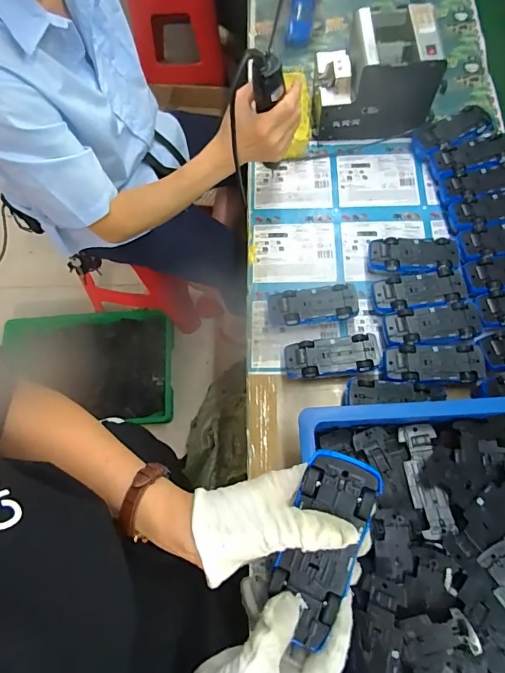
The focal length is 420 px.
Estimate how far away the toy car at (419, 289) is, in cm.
61.4
